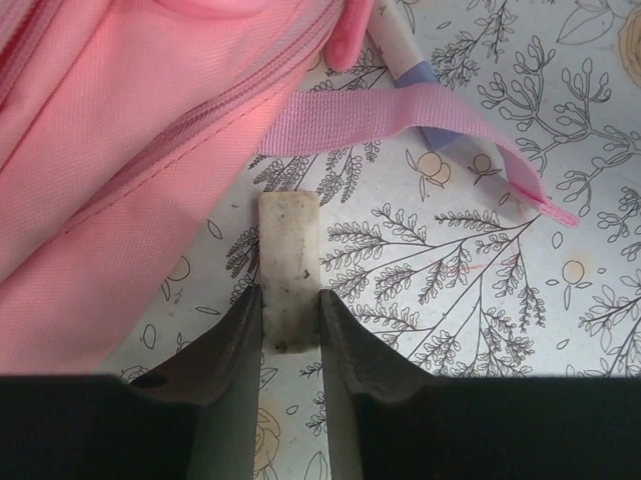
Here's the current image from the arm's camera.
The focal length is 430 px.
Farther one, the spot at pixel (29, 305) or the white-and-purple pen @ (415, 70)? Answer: the white-and-purple pen @ (415, 70)
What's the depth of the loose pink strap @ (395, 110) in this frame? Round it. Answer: 15 cm
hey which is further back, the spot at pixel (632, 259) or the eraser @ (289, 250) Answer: the spot at pixel (632, 259)
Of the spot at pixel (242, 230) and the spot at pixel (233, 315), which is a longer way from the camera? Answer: the spot at pixel (242, 230)
